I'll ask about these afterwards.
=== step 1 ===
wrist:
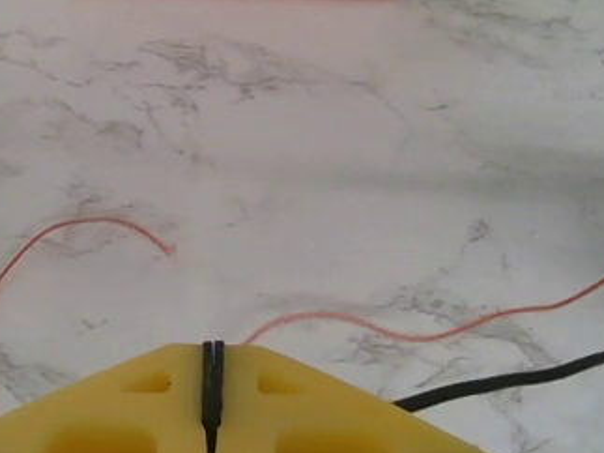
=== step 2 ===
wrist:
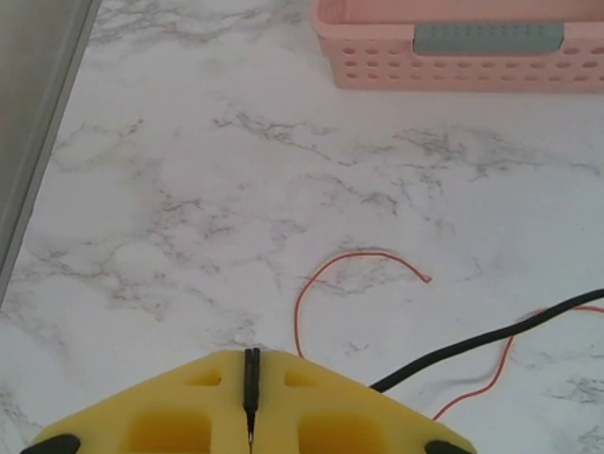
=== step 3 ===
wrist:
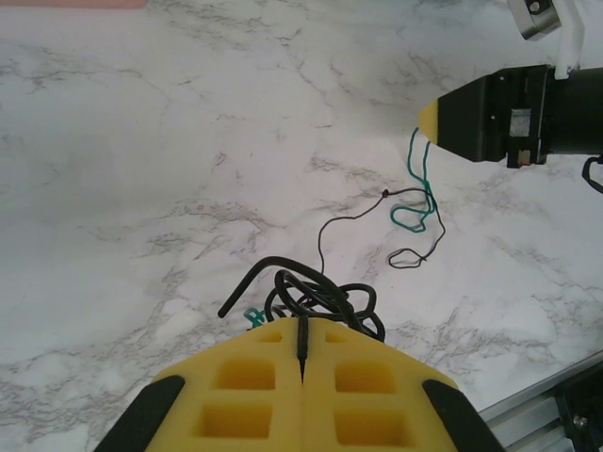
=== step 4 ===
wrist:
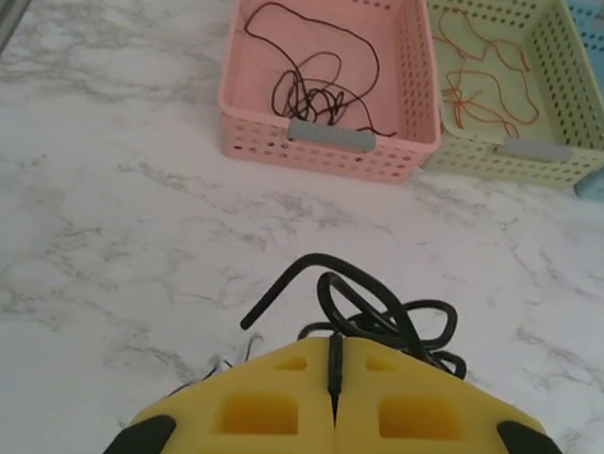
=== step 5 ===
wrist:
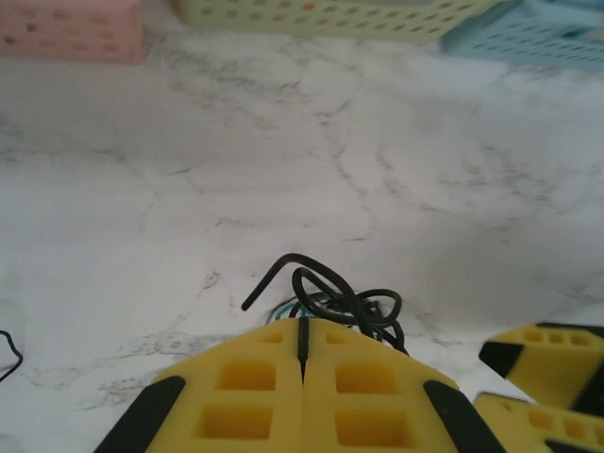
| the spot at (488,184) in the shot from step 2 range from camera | 37 centimeters |
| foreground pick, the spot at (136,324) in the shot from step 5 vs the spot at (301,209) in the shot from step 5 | The spot at (136,324) in the shot from step 5 |
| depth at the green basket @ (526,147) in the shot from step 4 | 49 centimeters |
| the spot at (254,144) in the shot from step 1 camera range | 38 centimeters |
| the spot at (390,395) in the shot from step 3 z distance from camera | 6 centimeters |
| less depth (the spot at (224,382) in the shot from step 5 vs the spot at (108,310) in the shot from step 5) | The spot at (224,382) in the shot from step 5 |
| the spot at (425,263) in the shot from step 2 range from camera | 36 centimeters |
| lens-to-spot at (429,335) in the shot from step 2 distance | 34 centimeters |
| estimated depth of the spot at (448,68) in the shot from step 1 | 41 centimeters |
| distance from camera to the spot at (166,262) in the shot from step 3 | 28 centimeters |
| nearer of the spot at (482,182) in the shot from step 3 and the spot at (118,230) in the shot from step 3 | The spot at (118,230) in the shot from step 3 |
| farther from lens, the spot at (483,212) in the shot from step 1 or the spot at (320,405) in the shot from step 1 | The spot at (483,212) in the shot from step 1 |
